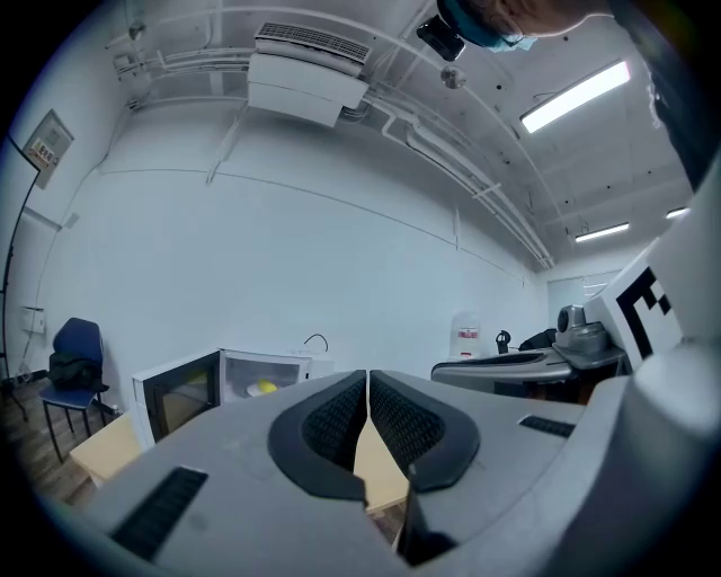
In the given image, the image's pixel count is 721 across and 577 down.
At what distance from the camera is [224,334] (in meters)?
0.836

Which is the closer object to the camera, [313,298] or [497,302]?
[313,298]

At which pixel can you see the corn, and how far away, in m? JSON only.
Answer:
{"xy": [261, 387], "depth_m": 0.568}

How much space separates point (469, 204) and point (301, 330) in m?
2.567

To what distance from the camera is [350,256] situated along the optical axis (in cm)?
124.0

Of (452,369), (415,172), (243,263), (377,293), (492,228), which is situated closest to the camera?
(452,369)

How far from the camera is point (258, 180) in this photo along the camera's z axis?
1.012 meters

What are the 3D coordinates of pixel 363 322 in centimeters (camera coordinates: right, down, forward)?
(0.5, 26.2, 121.6)

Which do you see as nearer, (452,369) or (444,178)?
(452,369)

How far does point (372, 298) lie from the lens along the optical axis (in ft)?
4.168

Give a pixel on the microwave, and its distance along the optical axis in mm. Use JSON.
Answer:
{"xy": [231, 384], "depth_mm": 515}

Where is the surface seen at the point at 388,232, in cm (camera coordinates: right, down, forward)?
(21.8, -46.4, 140.7)

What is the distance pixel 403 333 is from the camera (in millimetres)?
1344

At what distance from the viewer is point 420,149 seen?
3.973 feet

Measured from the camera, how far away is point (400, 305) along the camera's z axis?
1.364m

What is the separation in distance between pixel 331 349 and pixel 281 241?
2.630ft

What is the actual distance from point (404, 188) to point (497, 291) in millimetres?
1936

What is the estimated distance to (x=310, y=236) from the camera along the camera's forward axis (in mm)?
1132

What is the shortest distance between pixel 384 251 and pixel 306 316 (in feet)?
2.571
